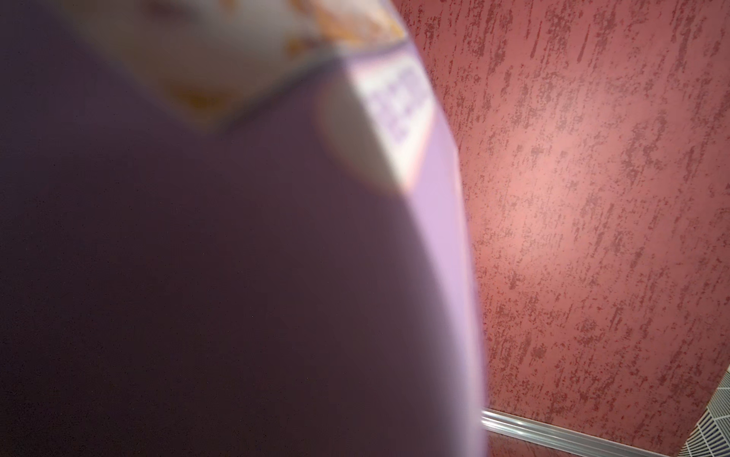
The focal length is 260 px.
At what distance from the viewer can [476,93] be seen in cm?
55.5

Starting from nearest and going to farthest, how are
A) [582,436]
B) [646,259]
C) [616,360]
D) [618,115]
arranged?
1. [618,115]
2. [646,259]
3. [616,360]
4. [582,436]

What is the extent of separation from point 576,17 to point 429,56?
27.8 centimetres

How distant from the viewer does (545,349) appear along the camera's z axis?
2.085ft

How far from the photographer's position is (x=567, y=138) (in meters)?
0.537

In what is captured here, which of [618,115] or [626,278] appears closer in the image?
[618,115]

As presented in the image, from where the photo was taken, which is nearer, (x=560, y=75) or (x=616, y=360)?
(x=560, y=75)

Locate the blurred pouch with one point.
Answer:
(236, 277)

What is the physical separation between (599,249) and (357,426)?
72.6cm

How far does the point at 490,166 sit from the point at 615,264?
0.340m

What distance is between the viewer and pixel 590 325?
60.3 centimetres

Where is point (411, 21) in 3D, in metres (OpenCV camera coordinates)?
(0.110, -0.408, 0.554)

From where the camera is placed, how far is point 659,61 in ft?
1.586

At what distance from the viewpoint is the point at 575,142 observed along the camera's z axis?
53.6 cm

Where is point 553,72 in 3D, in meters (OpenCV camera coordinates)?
(0.392, -0.286, 0.520)

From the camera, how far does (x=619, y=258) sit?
562mm

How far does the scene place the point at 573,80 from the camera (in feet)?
1.691

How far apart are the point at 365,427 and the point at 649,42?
2.542 feet
